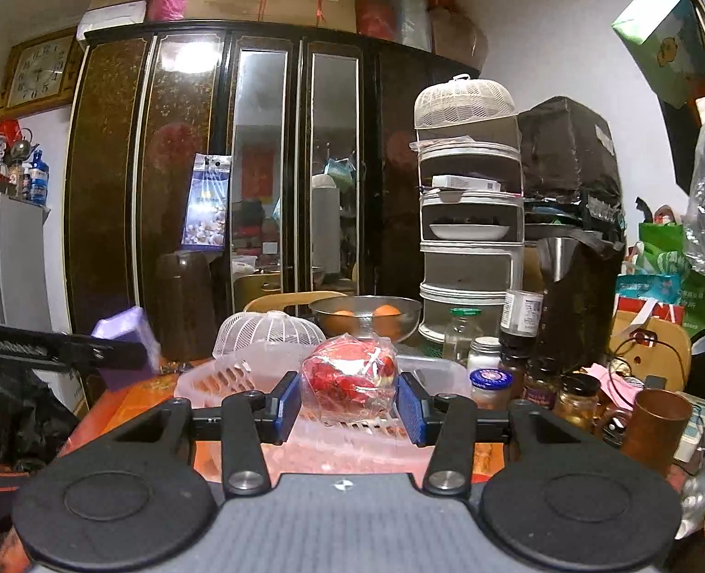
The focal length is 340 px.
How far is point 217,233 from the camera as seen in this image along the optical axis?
1132 millimetres

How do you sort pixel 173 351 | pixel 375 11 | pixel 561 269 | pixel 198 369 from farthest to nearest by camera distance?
pixel 375 11 → pixel 173 351 → pixel 561 269 → pixel 198 369

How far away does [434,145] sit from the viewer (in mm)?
655

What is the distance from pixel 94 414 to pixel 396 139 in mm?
1454

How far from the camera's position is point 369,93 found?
1.340m

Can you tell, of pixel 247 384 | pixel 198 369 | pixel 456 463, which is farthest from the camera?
pixel 247 384

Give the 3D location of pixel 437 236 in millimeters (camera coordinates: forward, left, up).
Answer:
(710, -181, 108)

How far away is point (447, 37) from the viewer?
1.447 m

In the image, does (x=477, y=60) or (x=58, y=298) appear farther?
(x=477, y=60)

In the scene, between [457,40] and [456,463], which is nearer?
[456,463]

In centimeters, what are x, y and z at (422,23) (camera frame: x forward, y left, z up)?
(140.3, -37.7, 141.5)

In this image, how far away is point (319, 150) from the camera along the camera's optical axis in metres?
1.314

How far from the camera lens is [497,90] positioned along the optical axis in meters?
0.585

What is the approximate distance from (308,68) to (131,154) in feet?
2.640

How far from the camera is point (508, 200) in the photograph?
625 mm

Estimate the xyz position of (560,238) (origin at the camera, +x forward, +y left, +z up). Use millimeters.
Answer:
(476, -337, 81)

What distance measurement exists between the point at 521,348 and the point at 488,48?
70.65 inches

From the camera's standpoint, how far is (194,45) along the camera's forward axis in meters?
1.043

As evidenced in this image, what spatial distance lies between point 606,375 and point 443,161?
0.504 meters

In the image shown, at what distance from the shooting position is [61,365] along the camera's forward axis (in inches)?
4.46

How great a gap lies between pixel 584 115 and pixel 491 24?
1.038 meters

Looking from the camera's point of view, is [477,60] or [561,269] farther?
[477,60]

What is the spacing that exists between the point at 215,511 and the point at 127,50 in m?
1.614
